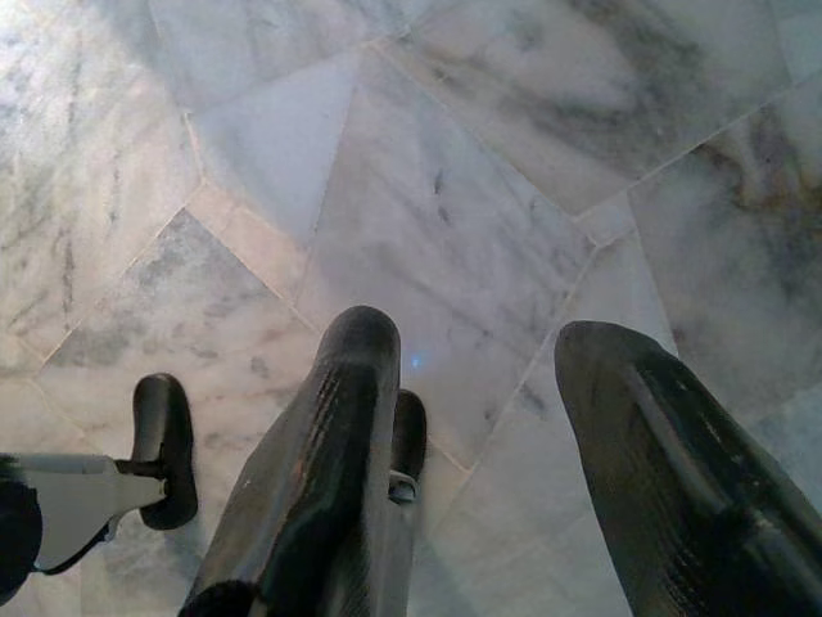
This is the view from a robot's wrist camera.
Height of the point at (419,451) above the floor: 0.019 m
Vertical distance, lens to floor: 0.656 m
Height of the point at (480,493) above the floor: 0.000 m
